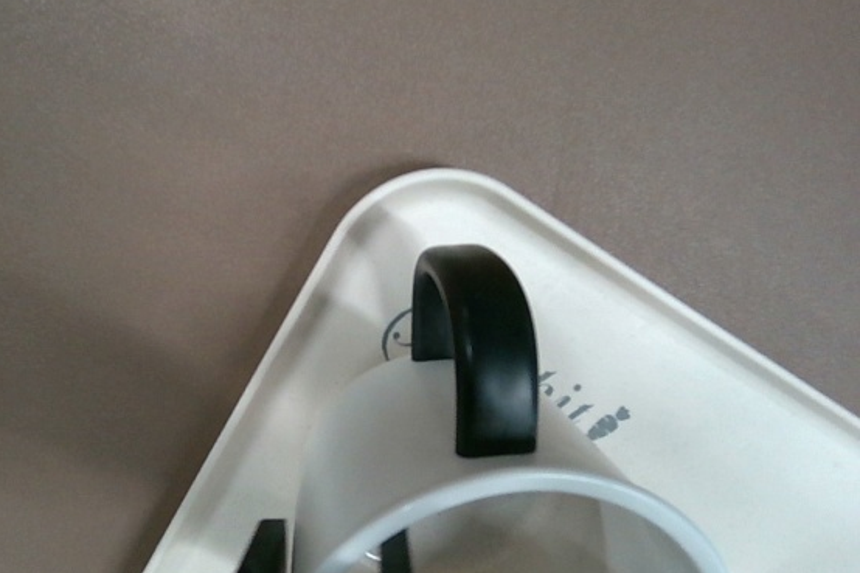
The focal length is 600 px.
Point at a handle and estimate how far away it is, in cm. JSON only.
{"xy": [483, 343], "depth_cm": 10.6}
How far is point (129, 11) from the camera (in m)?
0.15
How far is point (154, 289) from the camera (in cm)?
17.6
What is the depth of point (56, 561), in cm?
20.1
